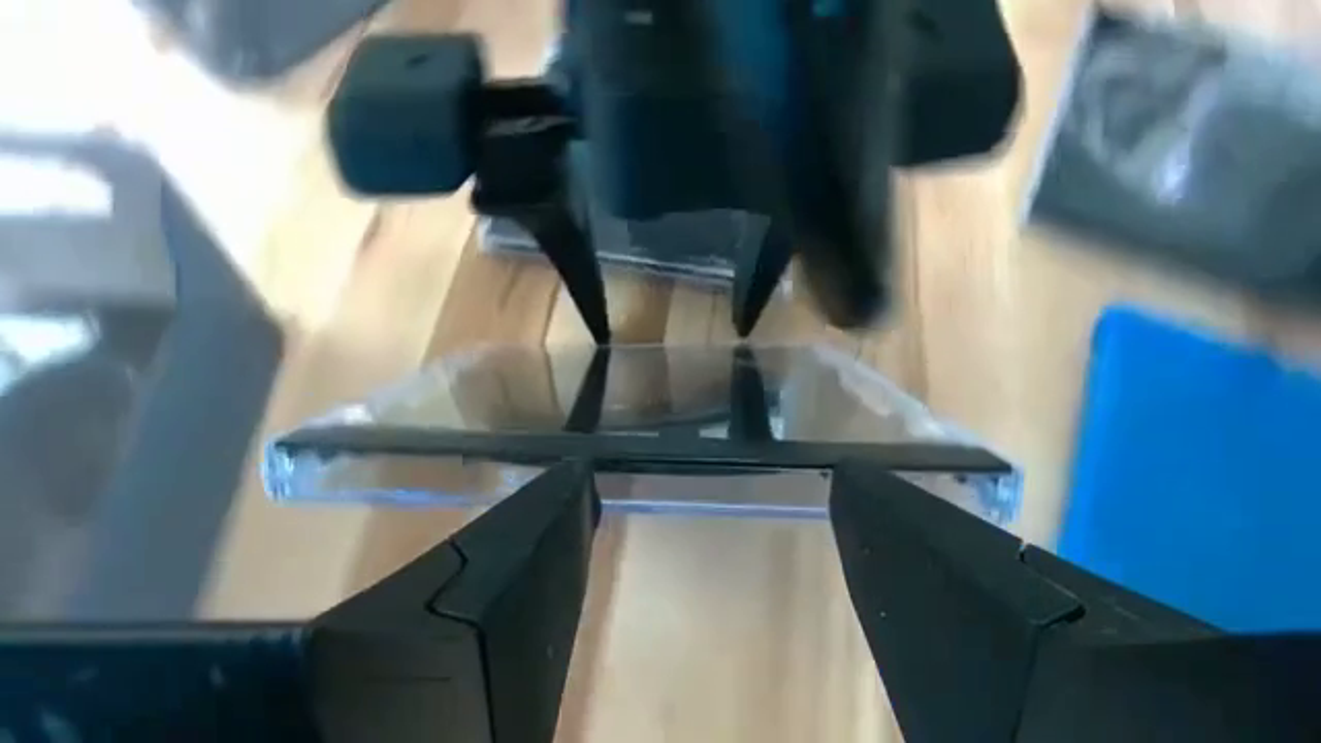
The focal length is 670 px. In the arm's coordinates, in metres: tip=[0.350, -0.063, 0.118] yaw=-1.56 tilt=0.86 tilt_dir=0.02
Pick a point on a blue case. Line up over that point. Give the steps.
Blue case: pixel (1194, 498)
Spot straight below the gripper: (727, 495)
Offset right in the picture ~ 0.153 m
Offset up in the picture ~ 0.031 m
Picture right, in the arm's axes = (cos(yaw), sin(yaw)) = (cos(-1.56), sin(-1.56)) = (0.011, -1.000)
Picture up, in the arm's axes = (-sin(yaw), cos(yaw)) = (1.000, 0.011)
Move = offset right * picture right + offset up * picture up = 0.153 * (0.011, -1.000) + 0.031 * (1.000, 0.011) = (0.033, -0.153) m
Goal = tip + move = (0.350, -0.063) + (0.033, -0.153) = (0.383, -0.216) m
Distance to move = sqrt(0.033**2 + (-0.153)**2) = 0.157 m
Lined up before the move (within 0.02 m)? 0.157 >= 0.02, so no
